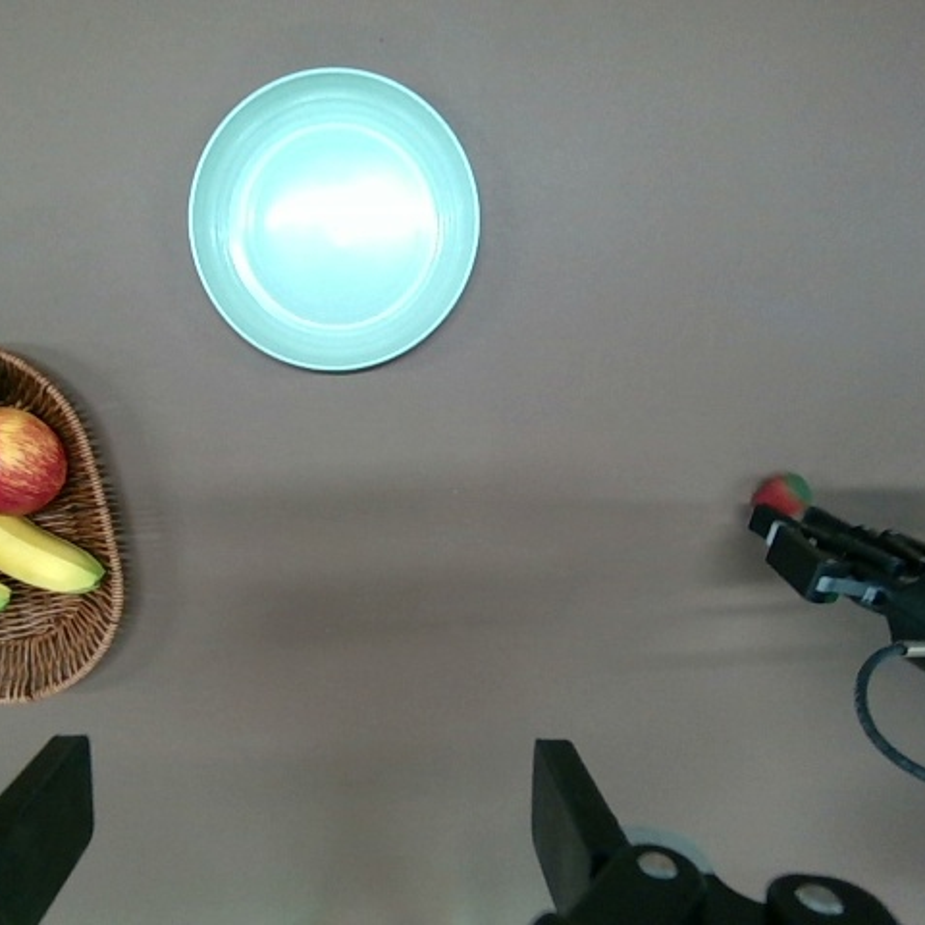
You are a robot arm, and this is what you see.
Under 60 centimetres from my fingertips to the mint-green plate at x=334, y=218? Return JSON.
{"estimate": true}

